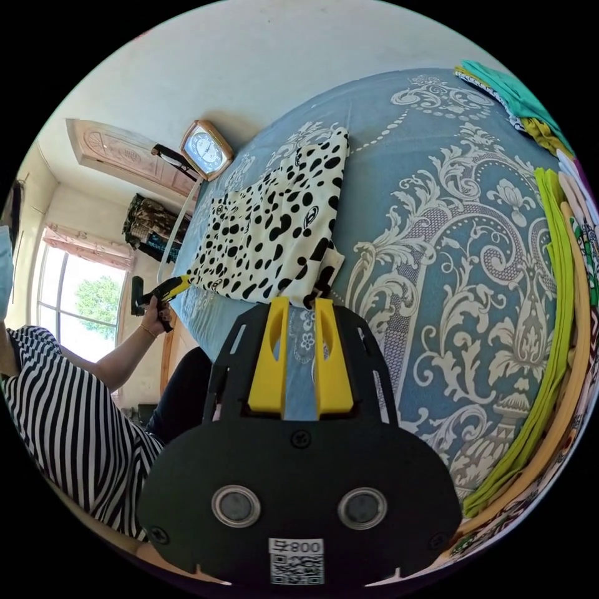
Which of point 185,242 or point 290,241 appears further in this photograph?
point 185,242

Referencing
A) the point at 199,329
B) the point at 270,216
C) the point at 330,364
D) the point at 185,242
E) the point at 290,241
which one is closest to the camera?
the point at 330,364

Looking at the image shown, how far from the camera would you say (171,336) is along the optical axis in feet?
9.24

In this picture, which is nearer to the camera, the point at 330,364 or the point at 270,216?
the point at 330,364

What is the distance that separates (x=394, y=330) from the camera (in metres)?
0.14

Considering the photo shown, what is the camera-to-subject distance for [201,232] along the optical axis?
0.71 m

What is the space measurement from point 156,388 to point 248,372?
4.34 meters

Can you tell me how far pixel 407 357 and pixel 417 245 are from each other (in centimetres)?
10.8

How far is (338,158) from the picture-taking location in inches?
8.51

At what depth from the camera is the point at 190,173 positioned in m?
1.05

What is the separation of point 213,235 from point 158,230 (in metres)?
2.03

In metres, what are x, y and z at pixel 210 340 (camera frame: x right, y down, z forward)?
(-0.203, 0.080, 0.370)

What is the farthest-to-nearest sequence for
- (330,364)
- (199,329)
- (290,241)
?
(199,329)
(290,241)
(330,364)

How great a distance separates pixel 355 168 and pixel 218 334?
0.40m

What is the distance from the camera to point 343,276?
195 mm

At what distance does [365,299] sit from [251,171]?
0.62 meters

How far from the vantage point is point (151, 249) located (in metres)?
2.04

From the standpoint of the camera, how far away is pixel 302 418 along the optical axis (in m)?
0.18

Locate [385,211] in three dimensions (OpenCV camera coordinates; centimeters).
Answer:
(10.3, -11.1, 17.5)

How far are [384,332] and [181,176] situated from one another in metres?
2.11

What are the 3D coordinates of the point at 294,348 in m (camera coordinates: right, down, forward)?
(-0.005, 0.053, 0.213)

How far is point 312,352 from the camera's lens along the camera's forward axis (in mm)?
195
